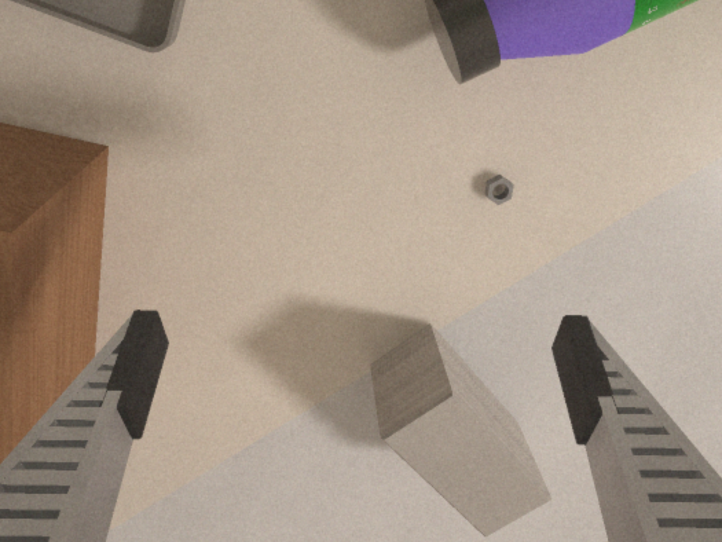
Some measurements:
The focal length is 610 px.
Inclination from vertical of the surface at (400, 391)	0 deg
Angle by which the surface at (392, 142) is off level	0 deg
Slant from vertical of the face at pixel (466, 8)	61 deg
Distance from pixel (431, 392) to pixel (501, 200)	80 millimeters
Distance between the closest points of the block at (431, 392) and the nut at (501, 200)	60 millimeters
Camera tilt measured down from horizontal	63 deg
